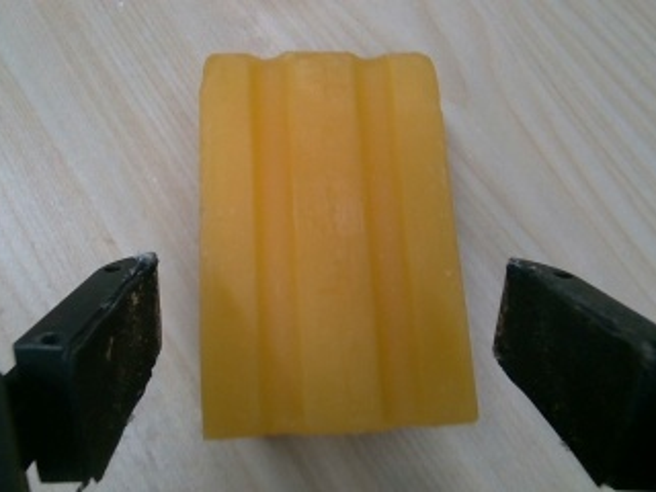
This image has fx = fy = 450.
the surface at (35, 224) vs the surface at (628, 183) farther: The surface at (628, 183).
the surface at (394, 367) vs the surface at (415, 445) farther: The surface at (415, 445).
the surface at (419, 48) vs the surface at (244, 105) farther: The surface at (419, 48).
